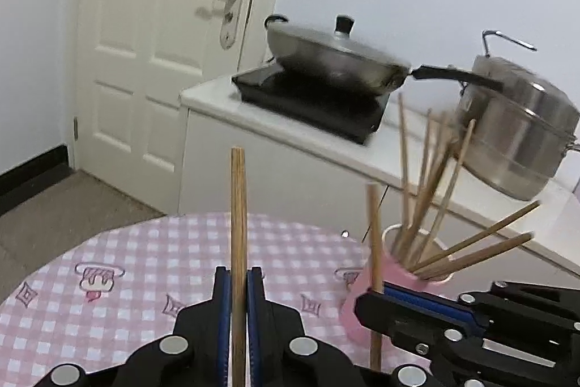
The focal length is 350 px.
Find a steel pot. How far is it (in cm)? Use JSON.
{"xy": [335, 59], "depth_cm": 58.2}
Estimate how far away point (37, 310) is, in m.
0.29
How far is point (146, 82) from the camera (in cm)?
128.5
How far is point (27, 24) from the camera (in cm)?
117.6
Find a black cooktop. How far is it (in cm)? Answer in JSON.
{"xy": [350, 116], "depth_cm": 58.8}
